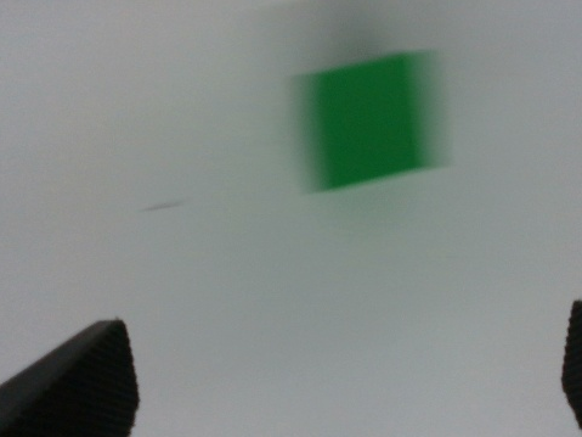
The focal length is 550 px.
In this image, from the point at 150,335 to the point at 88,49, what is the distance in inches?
5.64

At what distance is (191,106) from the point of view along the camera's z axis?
275 mm

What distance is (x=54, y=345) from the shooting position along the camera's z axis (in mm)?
285

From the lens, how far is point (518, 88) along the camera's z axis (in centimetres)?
27.5

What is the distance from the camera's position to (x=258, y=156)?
277mm

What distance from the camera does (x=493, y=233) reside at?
283mm

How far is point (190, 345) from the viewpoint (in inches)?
11.28

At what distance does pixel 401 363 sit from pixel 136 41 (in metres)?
0.210

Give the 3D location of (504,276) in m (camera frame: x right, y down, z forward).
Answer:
(0.113, 0.031, 0.285)

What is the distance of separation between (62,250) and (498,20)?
0.806ft

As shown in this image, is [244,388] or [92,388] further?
[244,388]

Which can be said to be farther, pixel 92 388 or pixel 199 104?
pixel 199 104

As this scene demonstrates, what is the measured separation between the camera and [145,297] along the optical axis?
28.4 cm

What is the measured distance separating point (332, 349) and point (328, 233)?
6.2 centimetres

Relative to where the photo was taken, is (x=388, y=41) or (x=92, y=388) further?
(x=388, y=41)

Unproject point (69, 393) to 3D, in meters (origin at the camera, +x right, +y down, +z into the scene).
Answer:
(-0.038, 0.030, 0.098)

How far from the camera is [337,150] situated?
22.6 centimetres

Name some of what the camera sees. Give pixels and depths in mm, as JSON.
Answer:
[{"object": "blurred green cube", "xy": [367, 118], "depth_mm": 224}]
